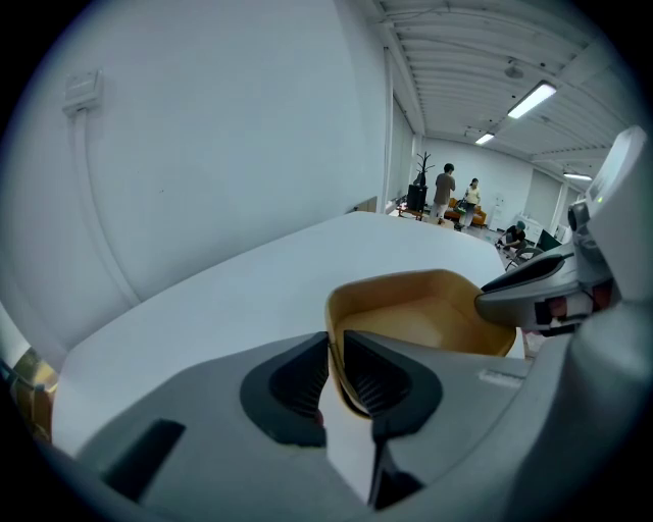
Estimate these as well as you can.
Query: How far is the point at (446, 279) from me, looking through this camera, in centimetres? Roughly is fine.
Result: About 16 centimetres.
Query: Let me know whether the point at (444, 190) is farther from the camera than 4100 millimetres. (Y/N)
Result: N.
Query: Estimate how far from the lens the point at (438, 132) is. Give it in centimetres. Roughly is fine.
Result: About 300 centimetres.
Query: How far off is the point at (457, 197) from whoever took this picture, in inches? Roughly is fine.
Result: About 133 inches.
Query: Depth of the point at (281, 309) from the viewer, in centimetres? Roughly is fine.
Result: About 24 centimetres.
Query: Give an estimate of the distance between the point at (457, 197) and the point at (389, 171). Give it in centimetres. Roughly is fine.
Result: About 354 centimetres.
